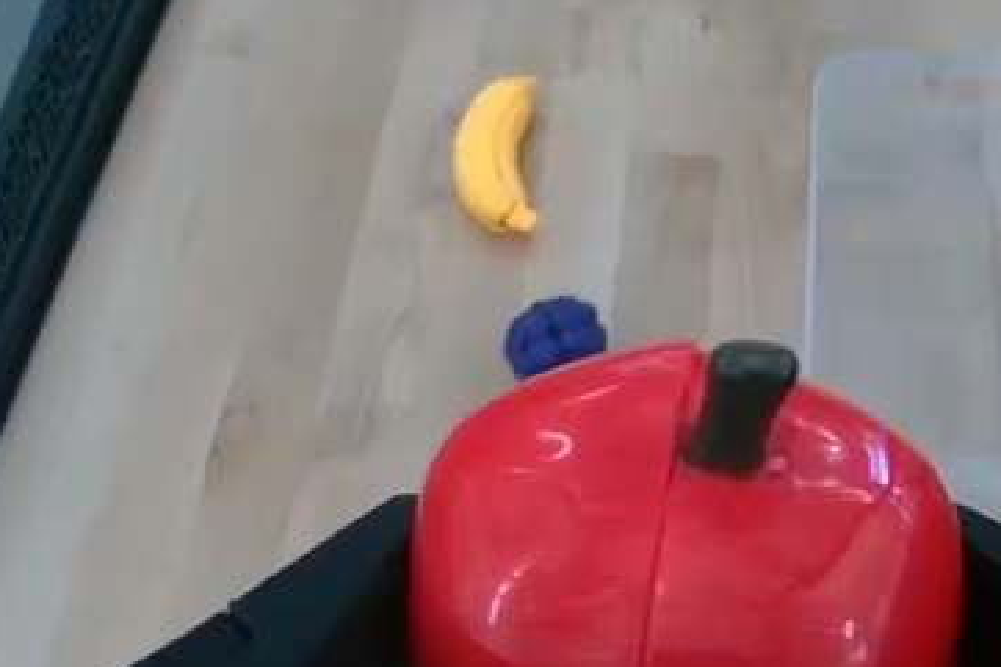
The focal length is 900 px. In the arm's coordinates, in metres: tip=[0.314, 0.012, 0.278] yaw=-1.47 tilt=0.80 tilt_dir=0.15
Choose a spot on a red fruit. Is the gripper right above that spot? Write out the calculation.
Red fruit: pixel (681, 610)
Where the gripper would land: (692, 549)
Gap right in the picture ≈ -0.003 m
Gap up in the picture ≈ -0.015 m
Picture right, in the arm's axes = (cos(yaw), sin(yaw)) = (cos(-1.47), sin(-1.47)) = (0.101, -0.995)
Picture up, in the arm's axes = (-sin(yaw), cos(yaw)) = (0.995, 0.101)
Move = gap right × picture right + gap up × picture up = -0.003 × (0.101, -0.995) + (-0.015) × (0.995, 0.101) = (-0.015, 0.001) m
New position = tip + move = (0.314, 0.012) + (-0.015, 0.001) = (0.299, 0.013) m
Distance to move = √((-0.015)² + 0.001²) = 0.015 m
Lined up (within 0.02 m)? 0.015 < 0.02, so yes
